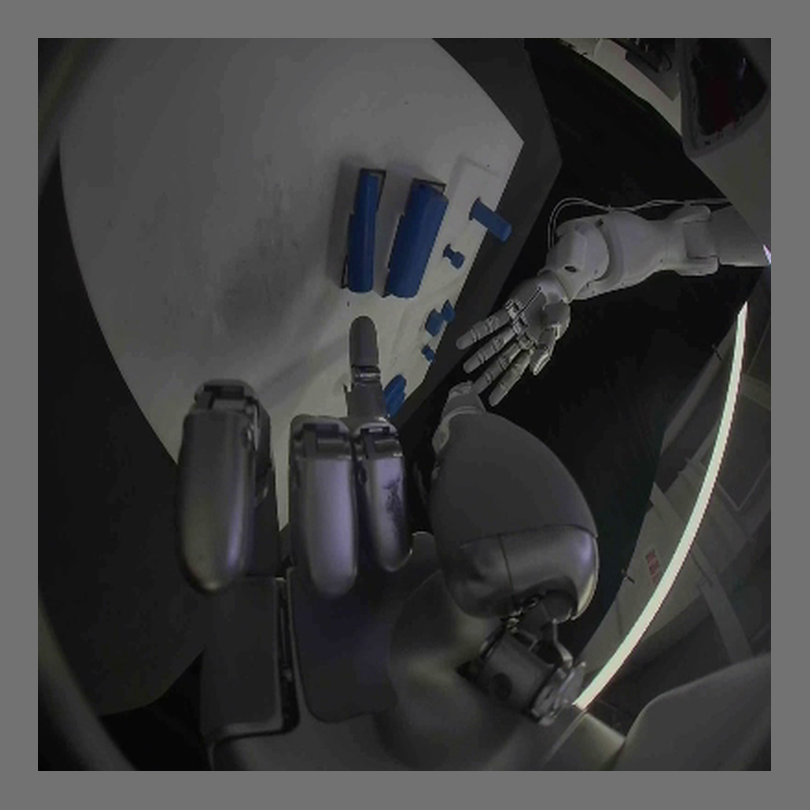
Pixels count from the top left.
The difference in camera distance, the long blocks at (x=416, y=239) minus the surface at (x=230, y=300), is five centimetres.
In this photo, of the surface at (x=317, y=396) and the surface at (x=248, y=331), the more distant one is the surface at (x=317, y=396).
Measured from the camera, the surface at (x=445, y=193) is eighteen centimetres away.
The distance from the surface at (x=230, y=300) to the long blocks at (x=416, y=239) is eleven centimetres.
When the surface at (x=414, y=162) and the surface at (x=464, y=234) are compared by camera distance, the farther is the surface at (x=464, y=234).
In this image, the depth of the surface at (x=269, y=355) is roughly fourteen centimetres.
